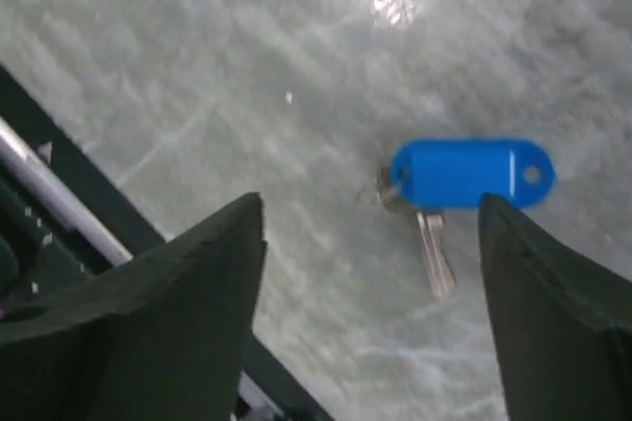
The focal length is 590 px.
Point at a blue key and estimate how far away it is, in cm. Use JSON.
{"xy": [440, 174], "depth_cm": 17.6}
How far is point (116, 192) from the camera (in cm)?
22.3
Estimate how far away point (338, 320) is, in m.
0.213
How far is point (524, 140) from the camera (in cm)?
17.3
